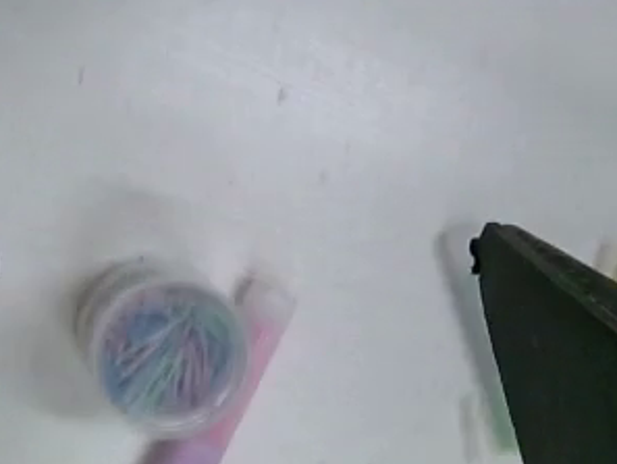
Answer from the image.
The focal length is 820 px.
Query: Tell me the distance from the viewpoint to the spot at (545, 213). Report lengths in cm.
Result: Approximately 41.8 cm
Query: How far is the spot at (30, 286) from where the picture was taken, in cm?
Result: Approximately 32.5 cm
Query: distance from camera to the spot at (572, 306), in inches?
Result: Approximately 4.3 in
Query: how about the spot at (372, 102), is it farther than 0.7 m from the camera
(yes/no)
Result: No
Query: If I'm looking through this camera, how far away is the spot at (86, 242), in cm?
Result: Approximately 33.2 cm
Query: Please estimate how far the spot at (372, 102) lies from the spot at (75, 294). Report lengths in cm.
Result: Approximately 15.7 cm
